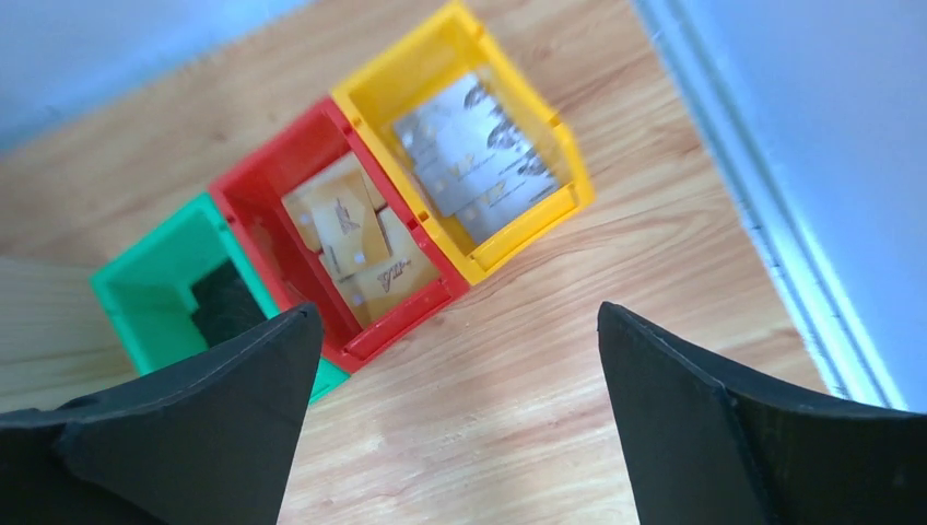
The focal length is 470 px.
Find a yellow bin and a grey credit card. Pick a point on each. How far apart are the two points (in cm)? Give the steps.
Yellow bin: at (448, 49), depth ≈ 38.0 cm
Grey credit card: at (465, 144), depth ≈ 40.8 cm
Gap across the image ≈ 7.2 cm
Depth gap = 40.8 − 38.0 = 2.8 cm
Distance = √(gap across the image² + depth gap²) = √(7.2² + 2.8²) = 7.7 cm
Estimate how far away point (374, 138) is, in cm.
34.5
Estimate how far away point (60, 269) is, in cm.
39.5
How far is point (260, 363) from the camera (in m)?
0.11
